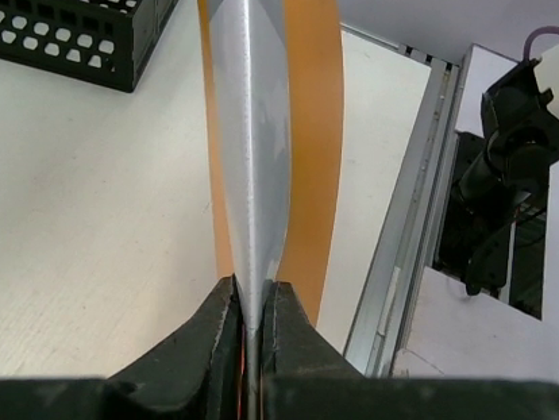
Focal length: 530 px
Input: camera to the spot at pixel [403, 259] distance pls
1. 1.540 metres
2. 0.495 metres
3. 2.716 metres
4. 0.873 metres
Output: 2
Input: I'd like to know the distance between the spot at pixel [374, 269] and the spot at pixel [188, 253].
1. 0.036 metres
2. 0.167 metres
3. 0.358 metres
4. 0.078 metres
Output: 2
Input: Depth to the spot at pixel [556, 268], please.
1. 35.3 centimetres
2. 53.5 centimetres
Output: 2
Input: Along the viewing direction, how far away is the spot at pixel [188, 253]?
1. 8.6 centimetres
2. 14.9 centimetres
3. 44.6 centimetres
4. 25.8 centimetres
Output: 3
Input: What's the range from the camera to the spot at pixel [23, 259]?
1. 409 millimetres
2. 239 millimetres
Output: 1
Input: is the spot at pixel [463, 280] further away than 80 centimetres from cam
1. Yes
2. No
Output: 2
